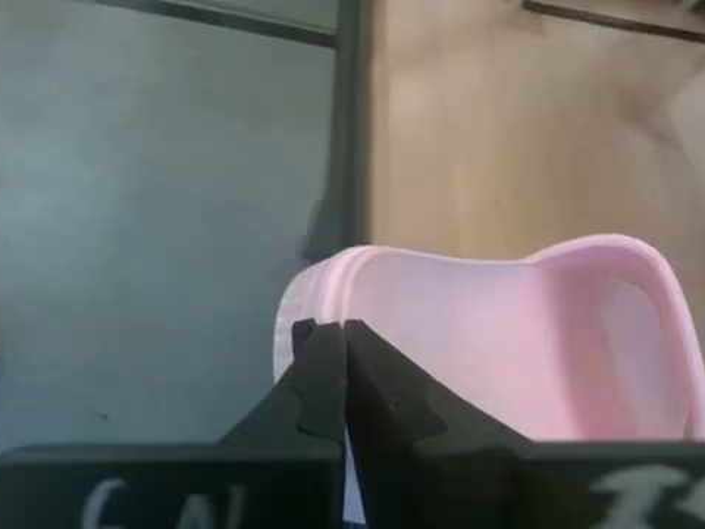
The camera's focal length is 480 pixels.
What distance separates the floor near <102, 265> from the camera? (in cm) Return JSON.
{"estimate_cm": 98.1}

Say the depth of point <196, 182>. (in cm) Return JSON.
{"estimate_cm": 112.5}

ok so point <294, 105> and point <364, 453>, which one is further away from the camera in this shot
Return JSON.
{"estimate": "point <294, 105>"}

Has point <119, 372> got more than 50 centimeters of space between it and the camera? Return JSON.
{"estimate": true}

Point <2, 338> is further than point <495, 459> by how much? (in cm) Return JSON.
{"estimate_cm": 82.8}

